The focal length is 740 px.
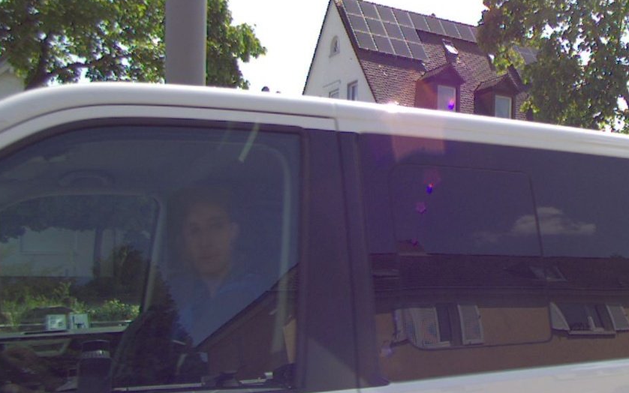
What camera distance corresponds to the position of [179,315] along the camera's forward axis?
4.88ft

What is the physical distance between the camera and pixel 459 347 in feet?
6.40

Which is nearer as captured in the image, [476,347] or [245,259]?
[245,259]

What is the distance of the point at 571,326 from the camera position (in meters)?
1.82

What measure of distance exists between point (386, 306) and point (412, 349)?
0.96 ft

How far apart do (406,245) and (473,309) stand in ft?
0.99

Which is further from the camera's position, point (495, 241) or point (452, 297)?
point (495, 241)

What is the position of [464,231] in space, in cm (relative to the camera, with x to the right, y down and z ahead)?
(51, 11, 245)

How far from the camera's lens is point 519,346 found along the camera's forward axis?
182cm

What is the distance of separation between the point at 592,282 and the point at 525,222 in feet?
0.86

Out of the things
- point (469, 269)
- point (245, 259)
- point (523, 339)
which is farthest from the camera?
point (469, 269)

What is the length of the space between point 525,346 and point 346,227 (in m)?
0.57

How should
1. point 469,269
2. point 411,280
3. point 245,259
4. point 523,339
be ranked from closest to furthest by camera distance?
point 245,259, point 523,339, point 411,280, point 469,269

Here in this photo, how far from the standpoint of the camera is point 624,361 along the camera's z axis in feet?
6.41

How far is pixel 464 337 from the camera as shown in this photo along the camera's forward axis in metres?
1.95

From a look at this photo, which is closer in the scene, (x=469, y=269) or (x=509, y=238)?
(x=509, y=238)

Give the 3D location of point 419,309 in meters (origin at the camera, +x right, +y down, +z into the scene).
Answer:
(0.31, 0.32, 2.14)

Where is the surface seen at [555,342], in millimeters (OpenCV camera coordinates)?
(626, 364, 1845)

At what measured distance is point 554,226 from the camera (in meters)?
2.02

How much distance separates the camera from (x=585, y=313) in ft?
6.64

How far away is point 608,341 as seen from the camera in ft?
6.46

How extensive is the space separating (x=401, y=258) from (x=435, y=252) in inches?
10.6

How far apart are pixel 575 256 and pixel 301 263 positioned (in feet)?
2.76
